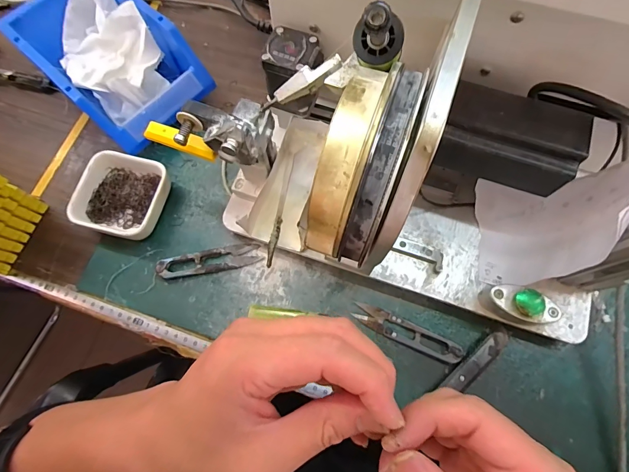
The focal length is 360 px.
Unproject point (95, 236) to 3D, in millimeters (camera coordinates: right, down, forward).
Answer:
(-224, 0, 365)

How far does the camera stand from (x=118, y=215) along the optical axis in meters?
0.37

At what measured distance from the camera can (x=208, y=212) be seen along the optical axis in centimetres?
37.7

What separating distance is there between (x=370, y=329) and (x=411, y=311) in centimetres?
4.4

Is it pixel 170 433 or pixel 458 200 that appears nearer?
pixel 170 433

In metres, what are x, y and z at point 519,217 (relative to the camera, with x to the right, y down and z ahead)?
(0.196, -0.018, 0.341)

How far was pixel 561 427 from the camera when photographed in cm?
31.4

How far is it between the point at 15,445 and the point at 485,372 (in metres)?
0.36

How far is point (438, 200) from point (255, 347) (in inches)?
10.04

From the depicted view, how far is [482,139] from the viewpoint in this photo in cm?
26.7

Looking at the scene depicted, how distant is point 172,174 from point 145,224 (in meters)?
0.07

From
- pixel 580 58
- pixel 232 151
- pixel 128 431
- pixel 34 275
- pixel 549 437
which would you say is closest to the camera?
pixel 128 431

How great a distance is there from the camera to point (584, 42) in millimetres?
270

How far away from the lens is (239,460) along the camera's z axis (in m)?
0.17

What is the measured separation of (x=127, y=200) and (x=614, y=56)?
1.459 ft

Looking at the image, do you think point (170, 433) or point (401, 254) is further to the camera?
point (401, 254)

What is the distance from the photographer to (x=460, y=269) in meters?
0.33

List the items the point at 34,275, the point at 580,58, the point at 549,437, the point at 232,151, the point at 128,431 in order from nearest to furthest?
the point at 128,431, the point at 232,151, the point at 580,58, the point at 549,437, the point at 34,275

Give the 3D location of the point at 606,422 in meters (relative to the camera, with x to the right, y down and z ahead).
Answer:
(0.256, 0.163, 0.312)

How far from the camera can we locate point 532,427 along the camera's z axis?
317 millimetres

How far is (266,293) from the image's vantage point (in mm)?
351

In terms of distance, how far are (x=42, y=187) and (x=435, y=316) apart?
44.2cm

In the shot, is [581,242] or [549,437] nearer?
[581,242]
